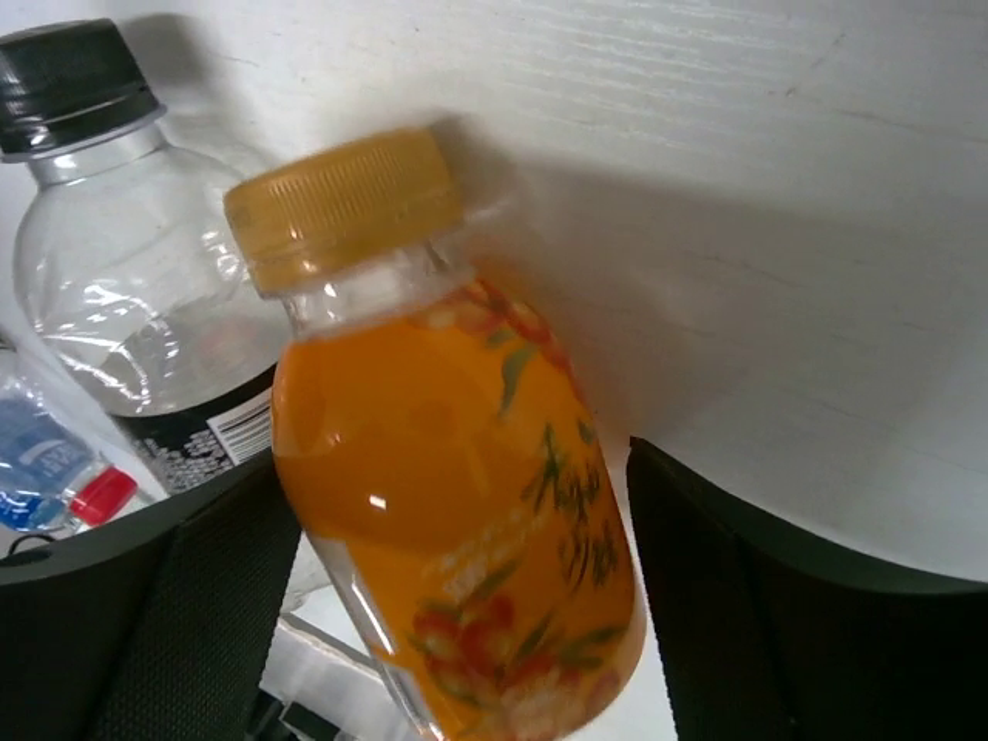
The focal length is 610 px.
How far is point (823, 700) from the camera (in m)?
0.06
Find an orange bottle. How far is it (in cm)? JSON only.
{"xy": [443, 474], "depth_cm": 9.9}
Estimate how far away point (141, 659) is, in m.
0.08
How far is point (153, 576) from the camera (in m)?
0.08
